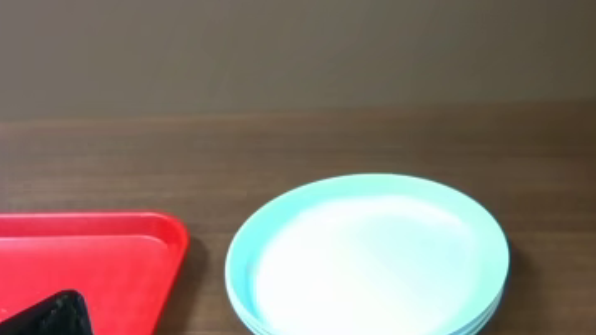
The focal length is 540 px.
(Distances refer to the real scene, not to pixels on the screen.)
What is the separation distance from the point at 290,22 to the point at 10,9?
29.8 cm

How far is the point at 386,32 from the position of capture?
56.3 cm

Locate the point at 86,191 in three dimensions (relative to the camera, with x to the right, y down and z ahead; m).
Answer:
(-0.187, 0.020, 0.502)

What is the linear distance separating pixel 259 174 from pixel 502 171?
22.3cm

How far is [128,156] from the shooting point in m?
0.555

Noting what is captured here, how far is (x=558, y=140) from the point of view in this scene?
515 mm

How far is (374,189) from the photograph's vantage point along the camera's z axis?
439 millimetres

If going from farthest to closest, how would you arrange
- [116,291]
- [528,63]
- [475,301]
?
[528,63], [116,291], [475,301]

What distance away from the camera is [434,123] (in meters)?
0.566

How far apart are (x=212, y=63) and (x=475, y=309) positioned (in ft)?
1.298

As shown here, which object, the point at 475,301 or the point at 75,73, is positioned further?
the point at 75,73

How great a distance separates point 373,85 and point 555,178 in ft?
0.731

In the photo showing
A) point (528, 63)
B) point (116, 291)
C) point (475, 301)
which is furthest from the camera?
point (528, 63)

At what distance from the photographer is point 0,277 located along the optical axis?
1.331 ft

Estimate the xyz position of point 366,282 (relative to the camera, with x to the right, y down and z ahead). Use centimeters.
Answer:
(4.7, 7.6, 36.5)

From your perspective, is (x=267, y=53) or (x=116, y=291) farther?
(x=267, y=53)

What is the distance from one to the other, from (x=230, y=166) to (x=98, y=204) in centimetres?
11.9

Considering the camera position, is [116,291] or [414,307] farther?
[116,291]

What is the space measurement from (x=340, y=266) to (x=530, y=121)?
0.995 feet

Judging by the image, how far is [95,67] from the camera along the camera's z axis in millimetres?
613

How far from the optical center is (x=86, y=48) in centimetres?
60.2

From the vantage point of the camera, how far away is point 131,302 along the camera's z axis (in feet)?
1.222

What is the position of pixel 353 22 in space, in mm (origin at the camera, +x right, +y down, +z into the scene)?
(60, -155, 560)
